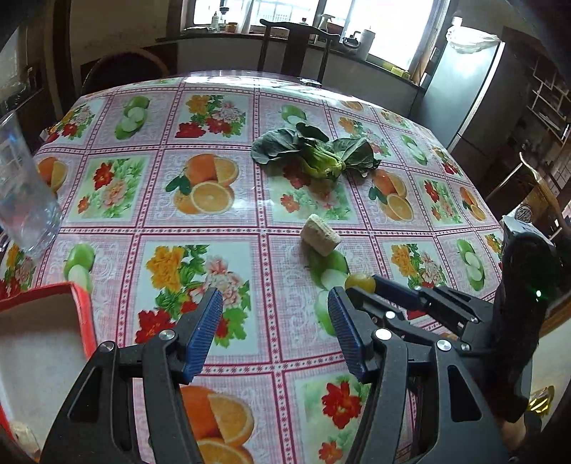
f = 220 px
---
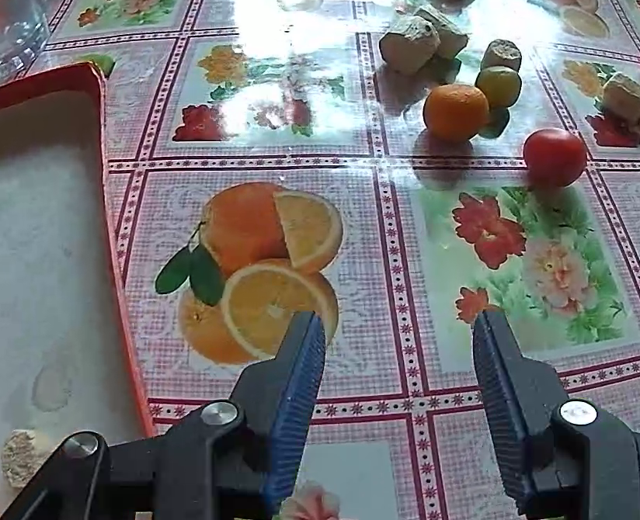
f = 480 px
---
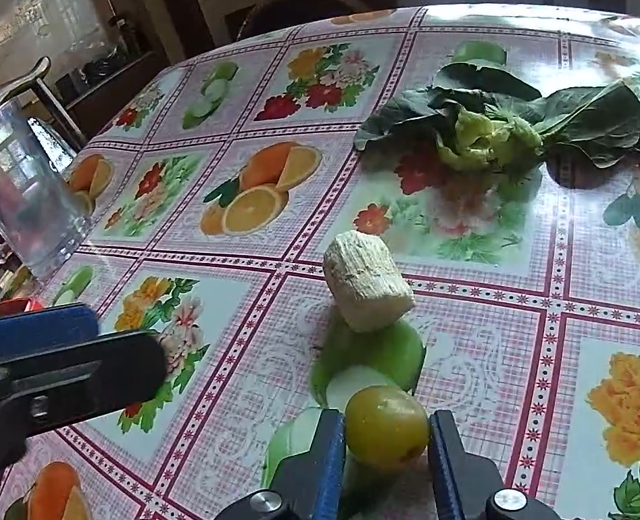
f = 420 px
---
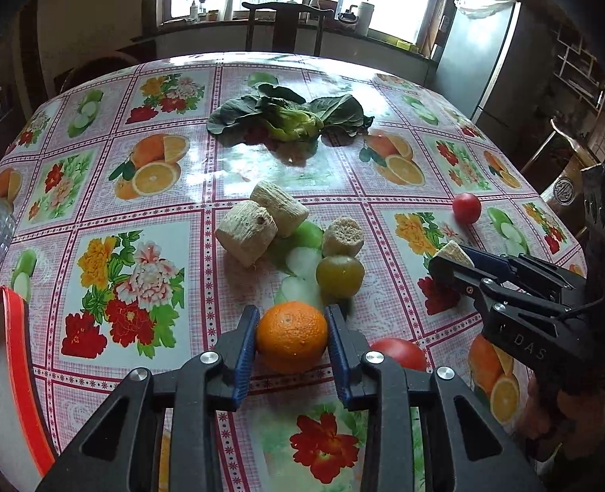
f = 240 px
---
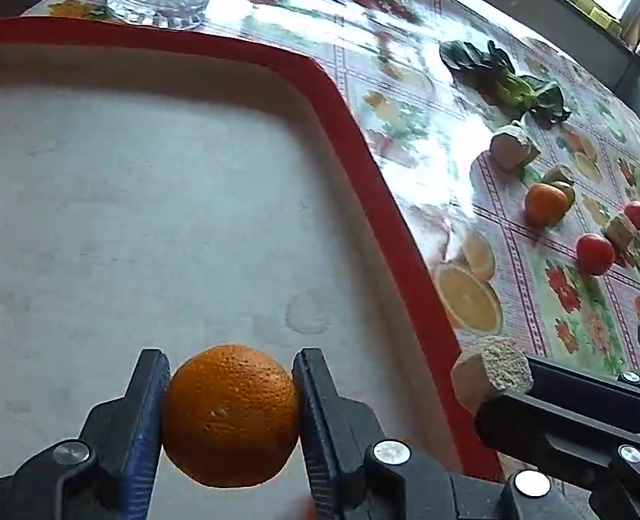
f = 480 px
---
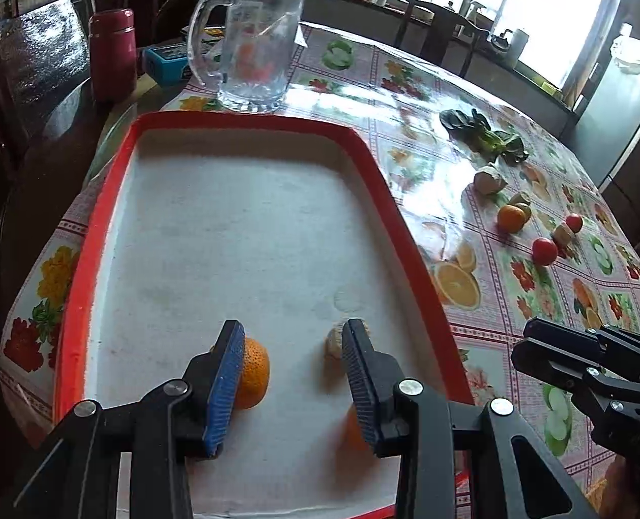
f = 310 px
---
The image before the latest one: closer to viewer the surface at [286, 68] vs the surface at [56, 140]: surface at [56, 140]
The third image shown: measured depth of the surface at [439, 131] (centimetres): 21.5
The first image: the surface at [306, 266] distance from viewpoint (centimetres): 19.8
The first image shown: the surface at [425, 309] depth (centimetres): 14.5
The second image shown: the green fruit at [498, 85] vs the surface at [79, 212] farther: green fruit at [498, 85]
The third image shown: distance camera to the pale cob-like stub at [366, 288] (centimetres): 14.5
